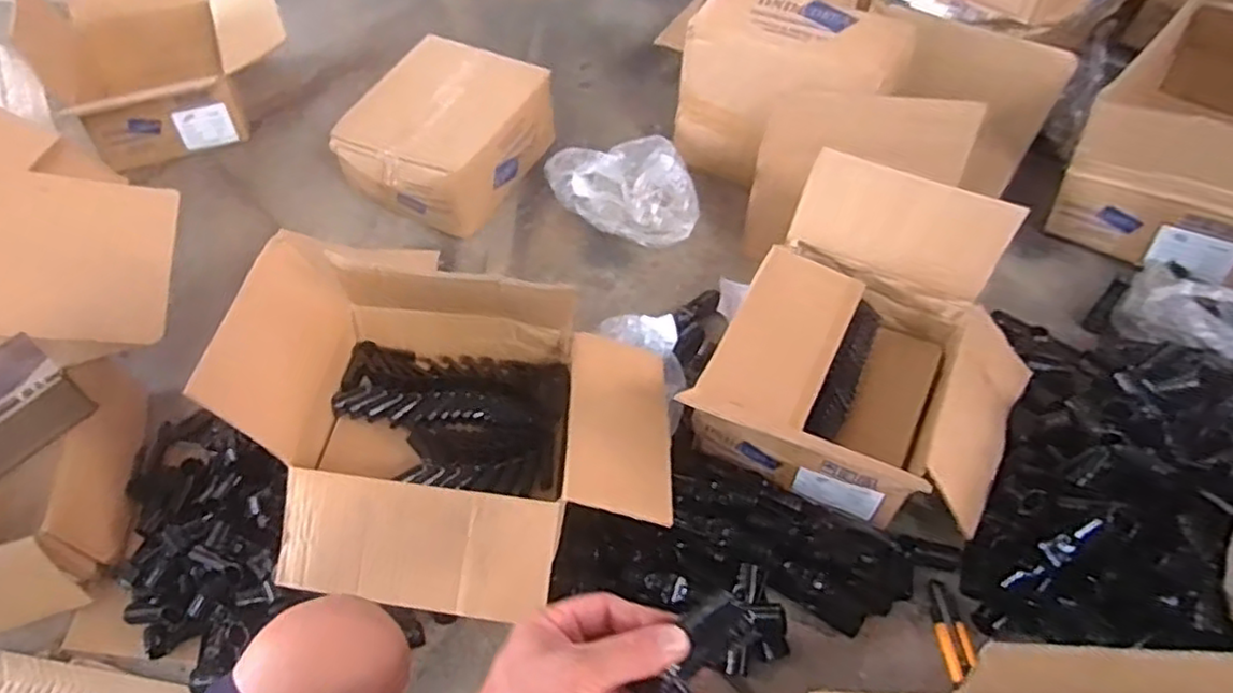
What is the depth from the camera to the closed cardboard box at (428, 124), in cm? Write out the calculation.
Opposite edges: (520, 60), (389, 208)
Physical size parallel to the image plane ≈ 35.7 cm
Apparent size = √((520 - 389)² + (208 - 60)²) = 198 px
Focal length ≈ 730 px
Depth = focal length · physical size / apparent size = 730 · 35.7 / 198 = 131.6 cm
